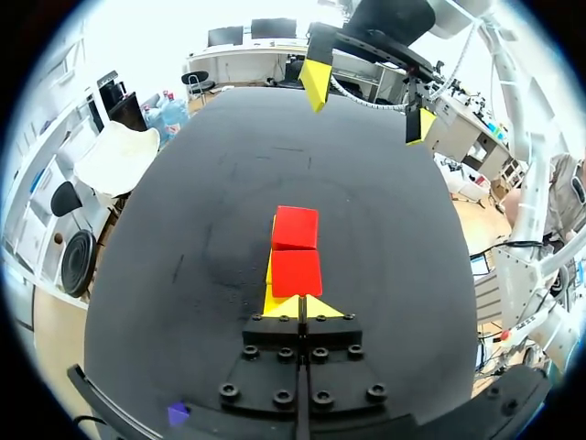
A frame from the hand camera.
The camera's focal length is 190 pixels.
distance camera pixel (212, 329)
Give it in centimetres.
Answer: Pixel (212, 329) sits about 18.7 cm away.
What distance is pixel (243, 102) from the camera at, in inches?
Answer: 18.6 in, roughly.
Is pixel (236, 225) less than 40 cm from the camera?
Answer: Yep
